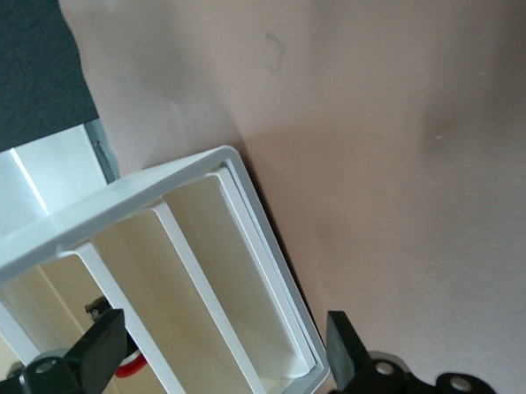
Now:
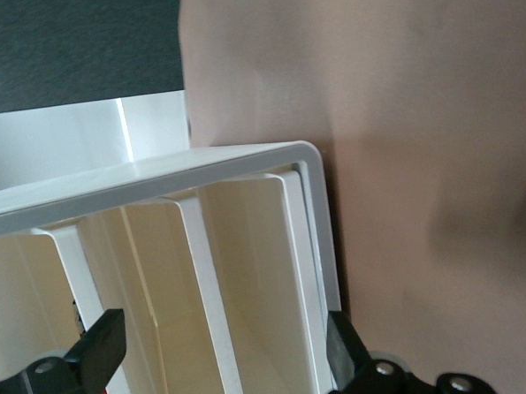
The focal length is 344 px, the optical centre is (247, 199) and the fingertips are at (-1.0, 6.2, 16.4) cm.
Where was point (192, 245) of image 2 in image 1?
[174, 241]
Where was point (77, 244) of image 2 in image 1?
[96, 255]
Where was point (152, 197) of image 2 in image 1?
[132, 211]
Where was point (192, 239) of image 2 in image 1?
[172, 235]
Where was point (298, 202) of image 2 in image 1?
[233, 190]
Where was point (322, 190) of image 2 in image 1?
[247, 178]
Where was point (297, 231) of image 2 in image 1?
[239, 212]
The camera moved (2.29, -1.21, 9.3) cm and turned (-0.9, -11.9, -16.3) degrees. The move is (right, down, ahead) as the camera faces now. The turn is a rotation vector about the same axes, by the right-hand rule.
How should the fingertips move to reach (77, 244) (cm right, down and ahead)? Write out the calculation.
Same point in image 1: (96, 255)
Lens distortion: small
Without the rotation = (96, 255) rotated by (0.9, 11.9, 16.3) degrees = (166, 214)
Parallax in x = 166 − 77 = 89 px
Pixels from centre = 166 − 247 = -81 px
Depth = (focal length × move right − pixels from centre × move ahead) / parallax = (344 × 2.29 − (-81) × 9.3) / 89 = (787.76 − (-753.3)) / 89 = 1541.06 / 89 = 17.3 cm
Right of the camera = (x − centre x) × depth / focal length = (77 − 247) × 17.3 / 344 = -8.5 cm
Down from the camera = (y − centre y) × depth / focal length = (244 − 199) × 17.3 / 344 = 2.3 cm
From the fingertips = (right, down, depth) − fingertips = (-8.5, 2.3, 17.3) − (-1.0, 6.2, 16.4) = (-7.5, -3.9, 0.9) cm
Between the fingers? no
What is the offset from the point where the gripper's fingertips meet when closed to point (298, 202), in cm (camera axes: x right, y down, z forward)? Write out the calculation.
Same point in image 1: (233, 190)
Lens distortion: small, but there's too little parallax to triangulate reliably
Depth by eye ≈ 22.5 cm
Right of the camera = (x − centre x) × depth / focal length = (298 − 247) × 22.5 / 344 = 3.3 cm
Down from the camera = (y − centre y) × depth / focal length = (202 − 199) × 22.5 / 344 = 0.2 cm
From the fingertips = (right, down, depth) − fingertips = (3.3, 0.2, 22.5) − (-1.0, 6.2, 16.4) = (4.3, -6.0, 6.1) cm
Between the fingers? no
